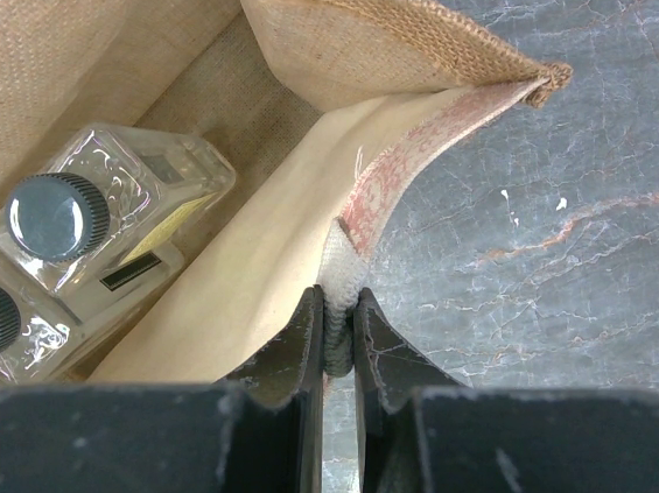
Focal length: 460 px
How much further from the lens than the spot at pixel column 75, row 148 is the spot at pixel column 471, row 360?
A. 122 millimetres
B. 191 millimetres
B
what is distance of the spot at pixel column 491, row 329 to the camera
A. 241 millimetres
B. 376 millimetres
B
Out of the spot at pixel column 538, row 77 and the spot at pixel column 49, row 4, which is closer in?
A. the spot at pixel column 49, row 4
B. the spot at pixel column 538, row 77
B
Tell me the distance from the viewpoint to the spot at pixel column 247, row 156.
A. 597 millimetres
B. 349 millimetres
B
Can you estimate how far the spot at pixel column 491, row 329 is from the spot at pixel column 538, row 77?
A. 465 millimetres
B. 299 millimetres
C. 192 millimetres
B
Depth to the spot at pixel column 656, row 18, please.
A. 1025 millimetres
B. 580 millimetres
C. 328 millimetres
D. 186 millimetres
C
